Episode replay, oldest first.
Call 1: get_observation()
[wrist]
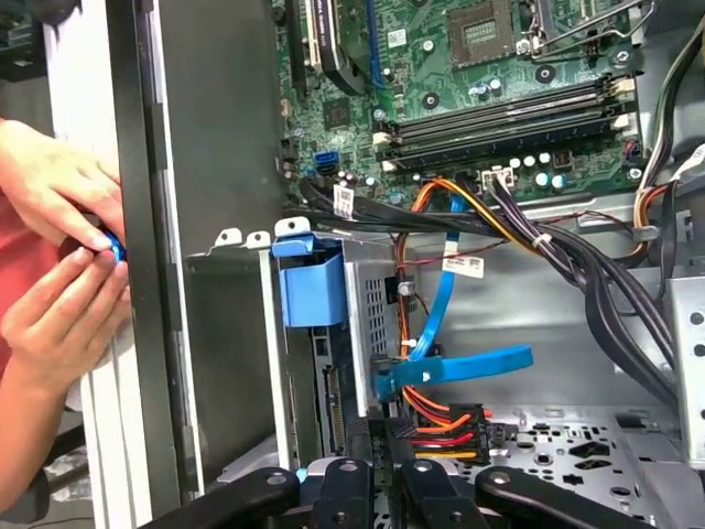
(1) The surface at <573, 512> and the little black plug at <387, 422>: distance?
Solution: About 67 mm
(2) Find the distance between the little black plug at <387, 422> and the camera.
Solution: About 152 mm
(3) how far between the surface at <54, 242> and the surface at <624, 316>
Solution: About 485 mm
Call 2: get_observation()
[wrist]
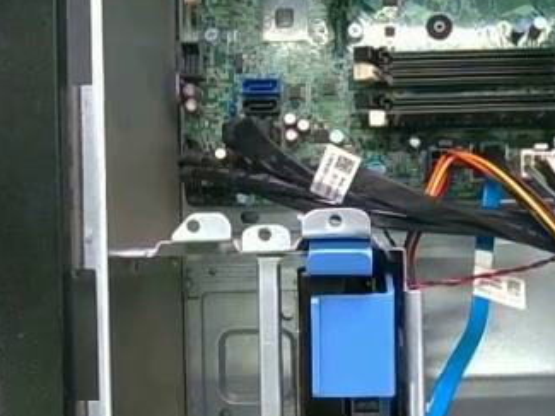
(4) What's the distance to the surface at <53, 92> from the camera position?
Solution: About 166 mm
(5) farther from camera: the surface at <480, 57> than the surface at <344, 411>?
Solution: Yes
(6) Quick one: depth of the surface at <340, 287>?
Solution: About 173 mm
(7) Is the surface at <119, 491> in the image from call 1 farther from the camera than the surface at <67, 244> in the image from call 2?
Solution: Yes
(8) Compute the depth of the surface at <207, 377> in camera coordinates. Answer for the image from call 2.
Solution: About 328 mm
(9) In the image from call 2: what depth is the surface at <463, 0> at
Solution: About 311 mm
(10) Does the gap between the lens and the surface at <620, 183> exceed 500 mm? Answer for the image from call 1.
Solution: No
